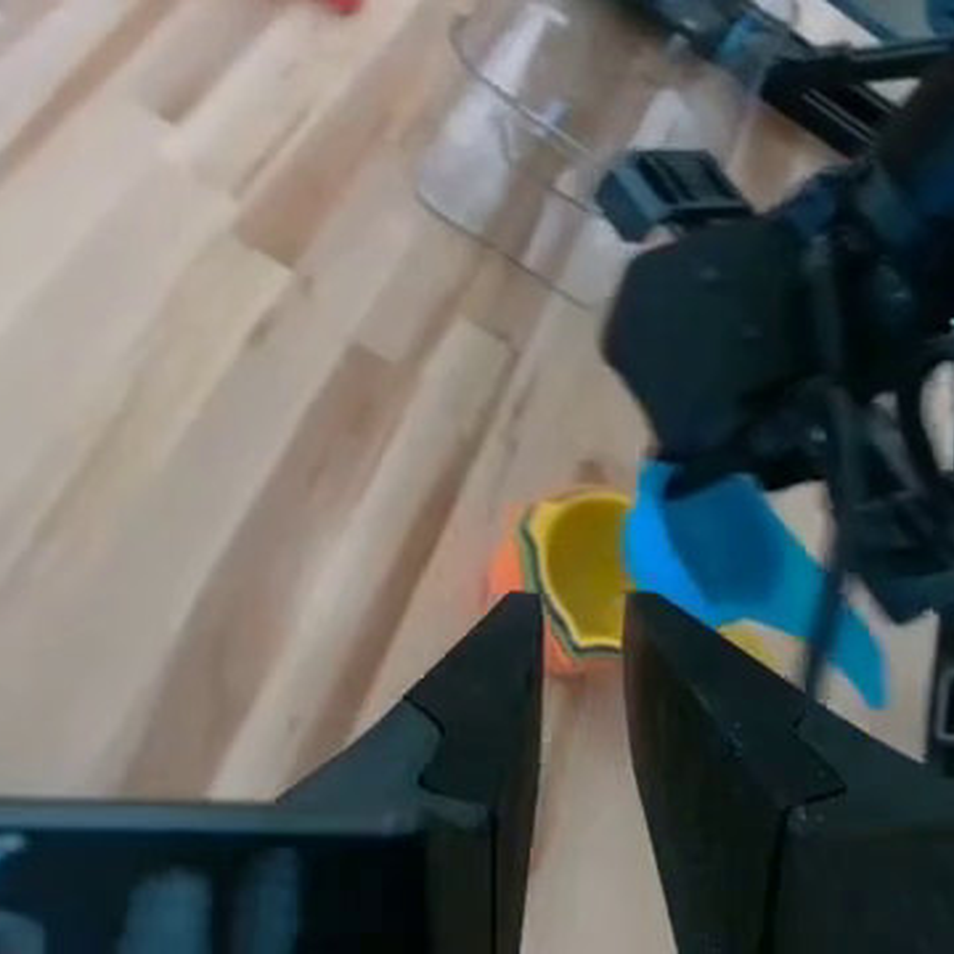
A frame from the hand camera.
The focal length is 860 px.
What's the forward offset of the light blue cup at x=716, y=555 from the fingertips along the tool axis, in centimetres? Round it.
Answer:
For the fingertips to be even with the light blue cup at x=716, y=555, the arm must advance 19 centimetres.
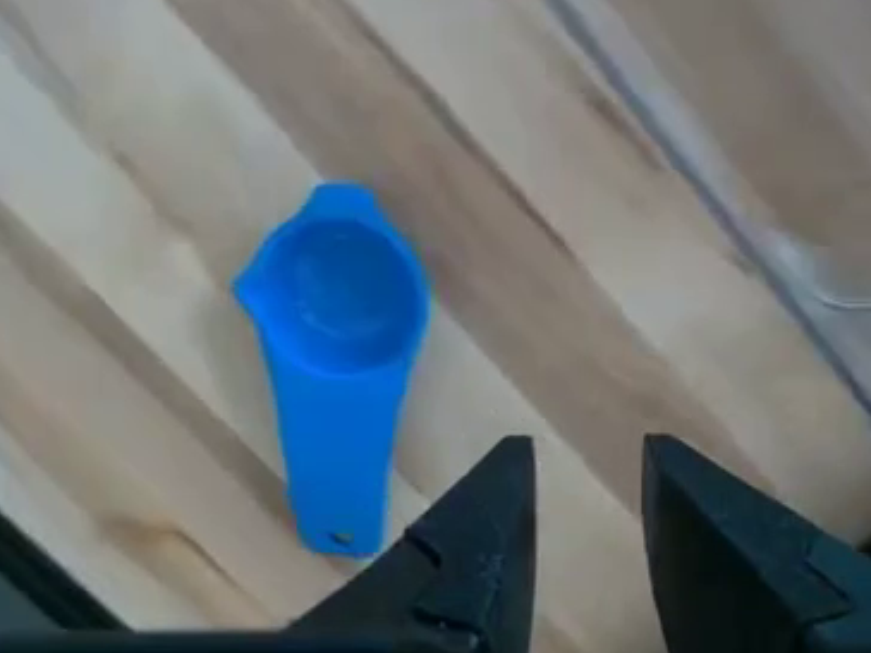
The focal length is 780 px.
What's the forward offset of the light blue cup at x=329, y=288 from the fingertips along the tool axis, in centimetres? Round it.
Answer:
For the fingertips to be even with the light blue cup at x=329, y=288, the arm must advance 13 centimetres.
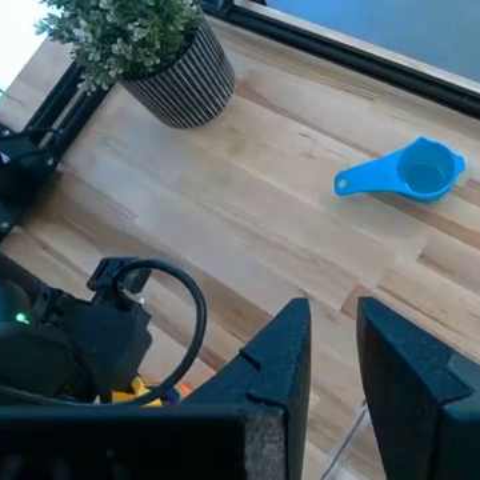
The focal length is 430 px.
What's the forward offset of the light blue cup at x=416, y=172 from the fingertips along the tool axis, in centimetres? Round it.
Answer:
For the fingertips to be even with the light blue cup at x=416, y=172, the arm must advance 38 centimetres.
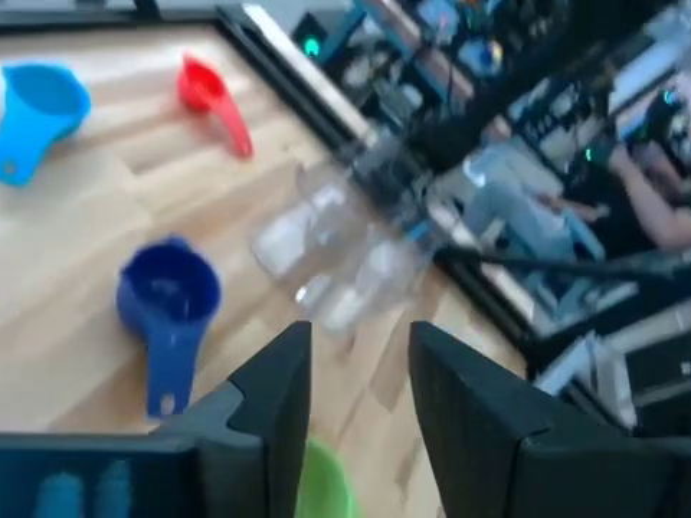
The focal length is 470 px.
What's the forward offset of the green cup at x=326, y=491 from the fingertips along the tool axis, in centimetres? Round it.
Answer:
For the fingertips to be even with the green cup at x=326, y=491, the arm must advance 17 centimetres.
